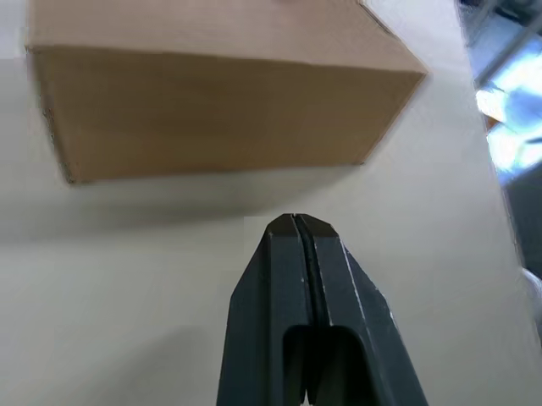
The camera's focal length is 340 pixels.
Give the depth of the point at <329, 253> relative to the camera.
7.0 cm

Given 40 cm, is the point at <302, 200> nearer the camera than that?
yes

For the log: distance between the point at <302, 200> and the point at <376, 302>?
10.9 cm

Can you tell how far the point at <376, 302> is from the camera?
6.3 cm

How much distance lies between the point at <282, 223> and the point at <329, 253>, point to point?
1.6 cm

